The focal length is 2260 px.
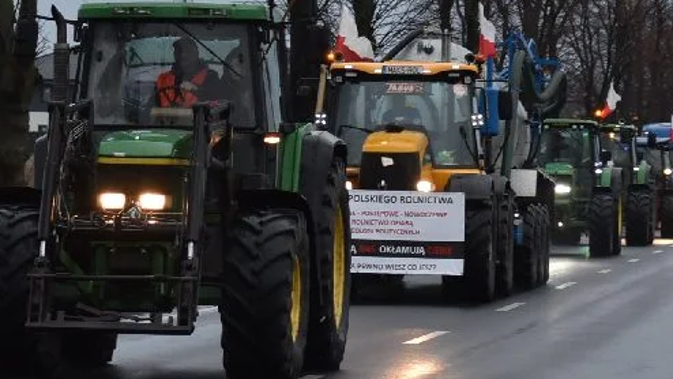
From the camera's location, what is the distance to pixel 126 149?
17098 mm

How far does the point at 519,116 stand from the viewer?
3372 centimetres

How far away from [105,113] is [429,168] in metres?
13.2

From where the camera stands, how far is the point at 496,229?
31.3 metres

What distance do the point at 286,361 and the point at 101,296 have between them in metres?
1.58

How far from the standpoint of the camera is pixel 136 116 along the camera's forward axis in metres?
18.1

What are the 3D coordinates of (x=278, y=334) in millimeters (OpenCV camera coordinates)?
(-442, 1106, 17221)

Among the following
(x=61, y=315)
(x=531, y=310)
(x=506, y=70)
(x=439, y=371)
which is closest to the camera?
(x=61, y=315)

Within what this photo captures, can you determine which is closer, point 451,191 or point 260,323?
point 260,323

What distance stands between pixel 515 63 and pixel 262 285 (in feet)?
54.7

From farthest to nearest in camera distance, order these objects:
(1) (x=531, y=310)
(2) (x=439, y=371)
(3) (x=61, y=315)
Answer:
(1) (x=531, y=310) > (2) (x=439, y=371) > (3) (x=61, y=315)

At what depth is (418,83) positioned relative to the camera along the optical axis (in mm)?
31437

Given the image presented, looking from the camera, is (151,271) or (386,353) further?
(386,353)

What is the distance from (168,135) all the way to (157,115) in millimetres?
681

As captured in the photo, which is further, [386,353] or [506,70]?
[506,70]

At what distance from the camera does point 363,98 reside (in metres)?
31.3

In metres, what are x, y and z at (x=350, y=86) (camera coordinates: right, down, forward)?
(0.20, -1.43, 31.43)

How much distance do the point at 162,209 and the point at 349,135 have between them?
14196 millimetres

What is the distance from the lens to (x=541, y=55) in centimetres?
7033

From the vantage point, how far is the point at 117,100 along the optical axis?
717 inches

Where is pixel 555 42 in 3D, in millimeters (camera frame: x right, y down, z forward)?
(7170, -4800, 74489)

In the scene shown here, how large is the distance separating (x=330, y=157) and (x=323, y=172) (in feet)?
0.91

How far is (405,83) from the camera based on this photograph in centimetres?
3145
